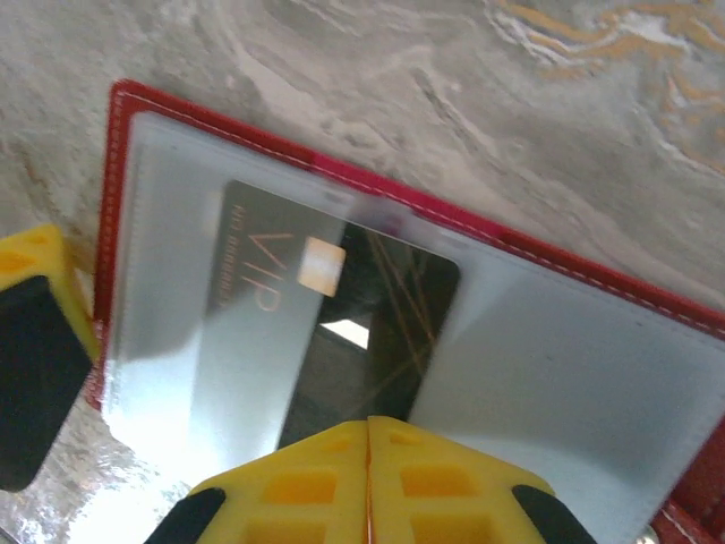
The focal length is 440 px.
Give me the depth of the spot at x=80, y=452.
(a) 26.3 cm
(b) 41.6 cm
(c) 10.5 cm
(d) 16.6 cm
(d) 16.6 cm

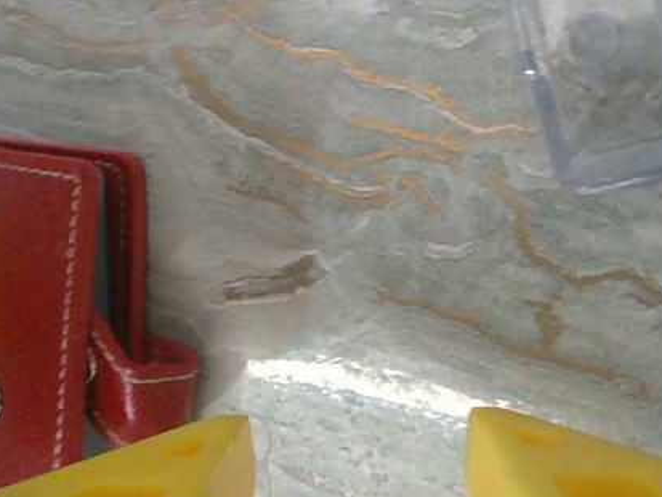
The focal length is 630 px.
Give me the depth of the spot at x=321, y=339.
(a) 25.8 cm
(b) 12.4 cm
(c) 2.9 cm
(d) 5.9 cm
(b) 12.4 cm

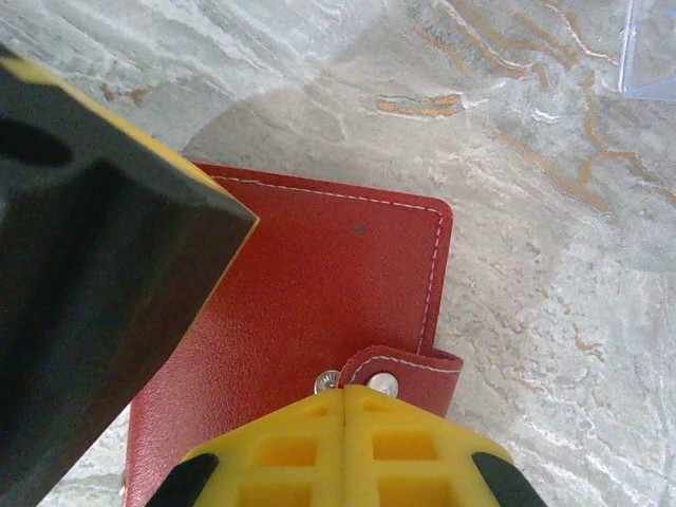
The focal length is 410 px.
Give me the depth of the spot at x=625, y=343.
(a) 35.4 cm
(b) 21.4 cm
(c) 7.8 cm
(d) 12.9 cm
(d) 12.9 cm

